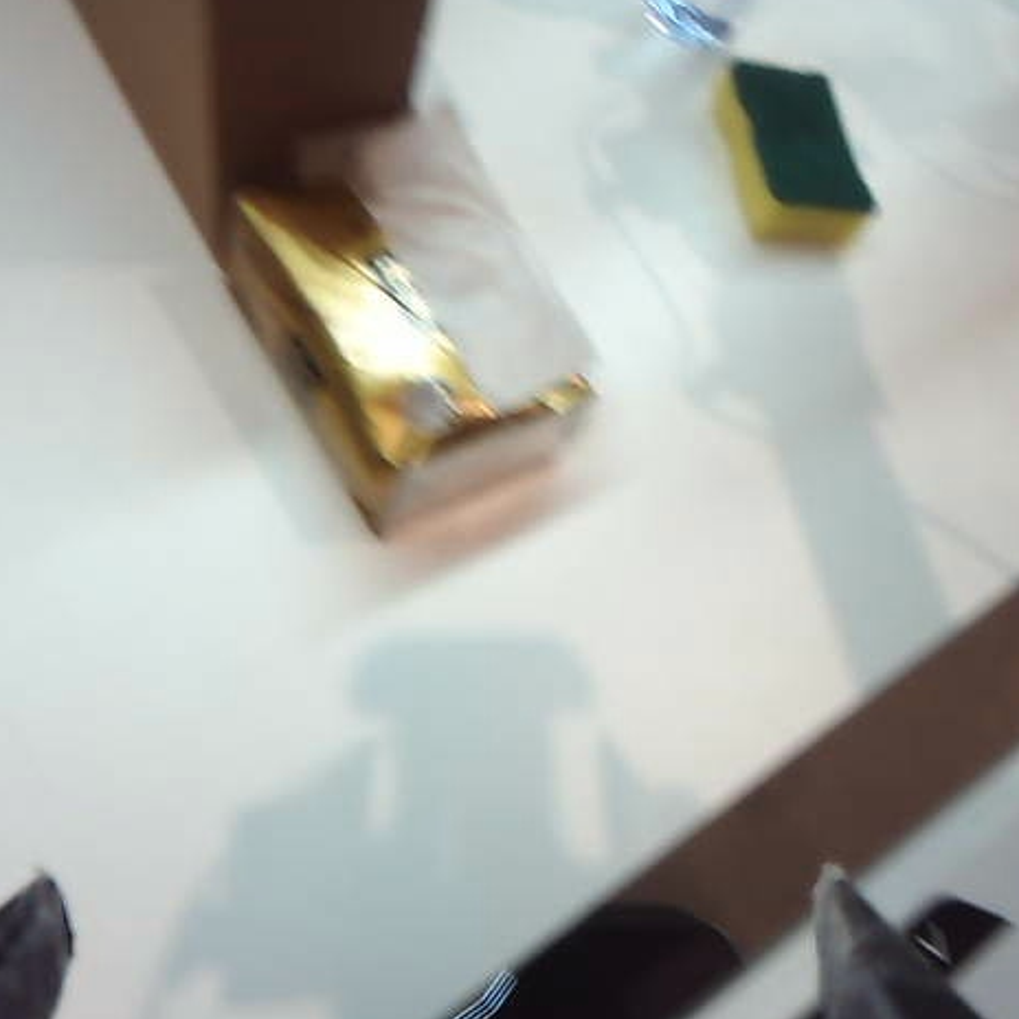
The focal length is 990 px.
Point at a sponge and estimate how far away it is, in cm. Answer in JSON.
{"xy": [804, 194], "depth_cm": 55.7}
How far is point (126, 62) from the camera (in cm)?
44.0
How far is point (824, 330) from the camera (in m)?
0.558
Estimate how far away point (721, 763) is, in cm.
42.8
